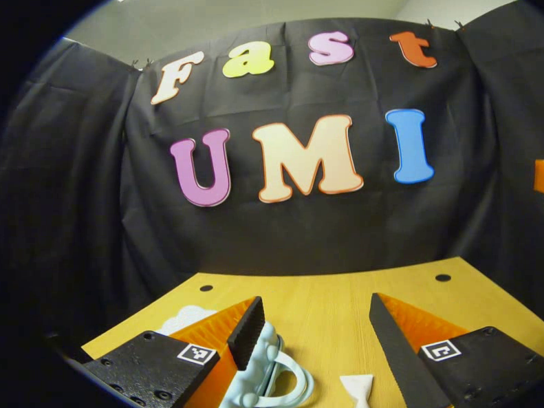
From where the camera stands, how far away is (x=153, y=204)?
88.7 centimetres

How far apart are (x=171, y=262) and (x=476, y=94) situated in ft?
5.22

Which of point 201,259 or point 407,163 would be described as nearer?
point 407,163

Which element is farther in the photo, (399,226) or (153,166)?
(153,166)

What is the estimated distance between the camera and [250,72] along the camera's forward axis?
71.5 centimetres

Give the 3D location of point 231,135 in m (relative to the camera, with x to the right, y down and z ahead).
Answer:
(-0.148, -0.263, 0.722)

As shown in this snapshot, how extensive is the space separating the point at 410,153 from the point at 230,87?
692 mm

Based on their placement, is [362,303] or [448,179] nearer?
[362,303]

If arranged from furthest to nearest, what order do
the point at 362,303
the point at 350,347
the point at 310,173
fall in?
the point at 310,173 > the point at 362,303 > the point at 350,347

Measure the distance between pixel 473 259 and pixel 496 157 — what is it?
1.490 ft

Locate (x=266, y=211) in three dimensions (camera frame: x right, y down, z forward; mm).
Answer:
(-19, 29, 746)

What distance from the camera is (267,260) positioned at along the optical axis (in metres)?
0.79

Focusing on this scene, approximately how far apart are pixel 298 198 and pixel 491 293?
633 millimetres

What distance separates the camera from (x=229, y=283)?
0.70 meters

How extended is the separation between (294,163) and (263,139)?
13.8cm

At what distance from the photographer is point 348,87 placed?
0.61 m

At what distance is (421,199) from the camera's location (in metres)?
0.60

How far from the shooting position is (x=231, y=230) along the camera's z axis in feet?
2.63

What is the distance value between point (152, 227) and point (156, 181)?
0.24 m

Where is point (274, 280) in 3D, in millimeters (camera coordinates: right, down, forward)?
(1, 279, 674)

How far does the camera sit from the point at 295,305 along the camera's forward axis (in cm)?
49.2

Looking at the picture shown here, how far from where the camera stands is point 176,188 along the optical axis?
82.9 cm

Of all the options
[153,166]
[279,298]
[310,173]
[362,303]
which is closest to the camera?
[362,303]
